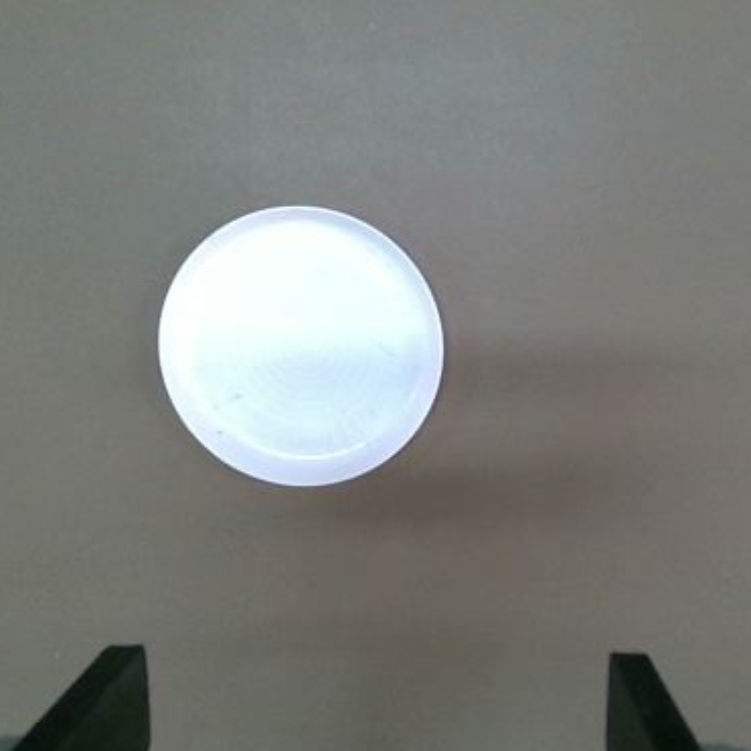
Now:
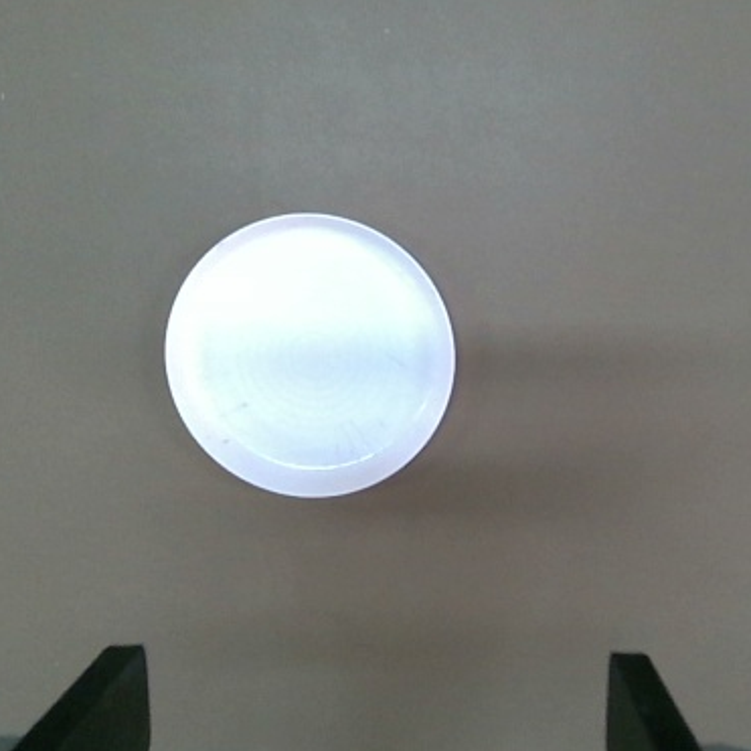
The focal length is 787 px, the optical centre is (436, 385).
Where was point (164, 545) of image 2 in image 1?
[161, 535]
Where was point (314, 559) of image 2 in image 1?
[309, 548]
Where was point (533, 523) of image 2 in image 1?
[524, 509]
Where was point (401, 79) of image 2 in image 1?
[386, 73]
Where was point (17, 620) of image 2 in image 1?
[17, 611]
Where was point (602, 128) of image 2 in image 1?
[584, 118]
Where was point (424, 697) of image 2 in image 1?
[419, 683]
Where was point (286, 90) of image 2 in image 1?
[273, 85]
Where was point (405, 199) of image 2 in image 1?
[392, 191]
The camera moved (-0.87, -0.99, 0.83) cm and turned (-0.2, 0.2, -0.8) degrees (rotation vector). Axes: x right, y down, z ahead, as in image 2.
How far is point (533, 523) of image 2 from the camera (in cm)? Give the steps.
Same point in image 1: (524, 509)
Lens distortion: small
Without the rotation = (524, 509) rotated by (0.2, -0.2, 0.8) degrees = (519, 507)
Parallax in y = 507 - 523 = -16 px
Pixels from centre = 507 - 385 = 122 px
Depth = (focal length * move down - pixels from centre * move ahead) / parallax = (787 * (-0.99) - 122 * 0.83) / (-16) = (-779.13 - 101.26) / (-16) = -880.39 / (-16) = 55.0 cm
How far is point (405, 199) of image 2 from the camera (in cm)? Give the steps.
Same point in image 1: (392, 191)
Lens distortion: small
Without the rotation = (392, 191) rotated by (0.2, -0.2, 0.8) degrees = (392, 187)
Parallax in x = 392 - 405 = -13 px
Pixels from centre = 392 - 436 = -44 px
Depth = (focal length * move right - pixels from centre * move ahead) / parallax = (787 * (-0.87) - (-44) * 0.83) / (-13) = (-684.69 - (-36.52)) / (-13) = -648.17 / (-13) = 49.9 cm
